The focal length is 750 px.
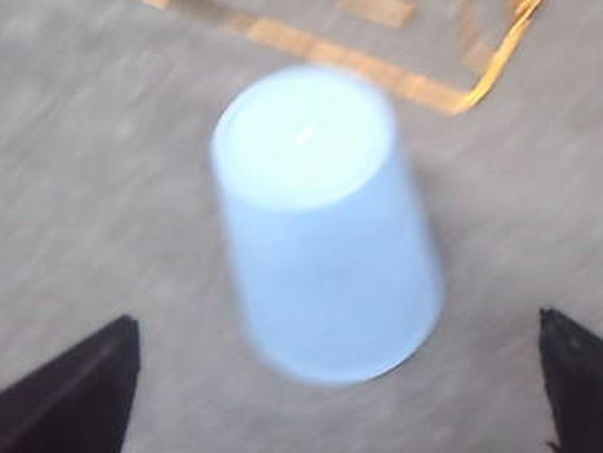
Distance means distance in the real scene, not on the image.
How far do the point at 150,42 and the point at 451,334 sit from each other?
23.6 cm

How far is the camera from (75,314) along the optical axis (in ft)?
1.099

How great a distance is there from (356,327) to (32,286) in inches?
6.21

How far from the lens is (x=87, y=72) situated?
0.413 metres

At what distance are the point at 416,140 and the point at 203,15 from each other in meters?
0.152

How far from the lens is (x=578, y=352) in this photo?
109 millimetres

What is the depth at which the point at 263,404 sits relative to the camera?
30.0 cm

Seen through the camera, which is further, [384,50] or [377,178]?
[384,50]

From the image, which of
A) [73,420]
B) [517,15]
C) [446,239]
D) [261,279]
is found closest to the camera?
[73,420]

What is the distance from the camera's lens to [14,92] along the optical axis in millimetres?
413

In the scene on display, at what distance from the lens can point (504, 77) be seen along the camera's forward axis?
36.7 centimetres

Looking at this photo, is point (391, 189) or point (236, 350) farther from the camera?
point (236, 350)

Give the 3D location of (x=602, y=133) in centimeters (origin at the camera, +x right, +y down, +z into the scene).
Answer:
(13.9, -4.3, 34.1)

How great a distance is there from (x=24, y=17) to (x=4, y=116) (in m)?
0.078

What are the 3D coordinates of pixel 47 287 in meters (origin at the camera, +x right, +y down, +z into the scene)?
(-0.112, 0.027, 0.344)

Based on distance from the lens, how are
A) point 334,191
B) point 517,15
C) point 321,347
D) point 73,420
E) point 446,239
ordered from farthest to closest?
1. point 517,15
2. point 446,239
3. point 321,347
4. point 334,191
5. point 73,420

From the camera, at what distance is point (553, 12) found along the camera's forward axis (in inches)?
15.12

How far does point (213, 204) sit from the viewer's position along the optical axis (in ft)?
1.161

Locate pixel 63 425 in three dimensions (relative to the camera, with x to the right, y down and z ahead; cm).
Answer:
(-3.0, 2.5, 10.0)

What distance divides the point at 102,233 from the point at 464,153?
17.2 cm

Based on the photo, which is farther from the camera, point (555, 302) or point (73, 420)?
point (555, 302)

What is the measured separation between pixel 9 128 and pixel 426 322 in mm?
242

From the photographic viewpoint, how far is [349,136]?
0.230 metres
